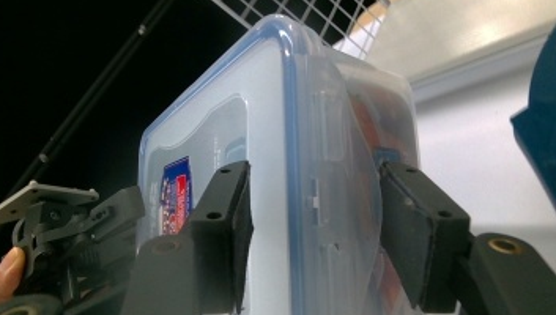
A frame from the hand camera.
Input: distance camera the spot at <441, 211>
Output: 74 millimeters
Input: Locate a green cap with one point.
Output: not in this picture
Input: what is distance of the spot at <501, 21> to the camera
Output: 236 millimeters
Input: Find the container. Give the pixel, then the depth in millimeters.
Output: <307, 114>, 100 millimeters
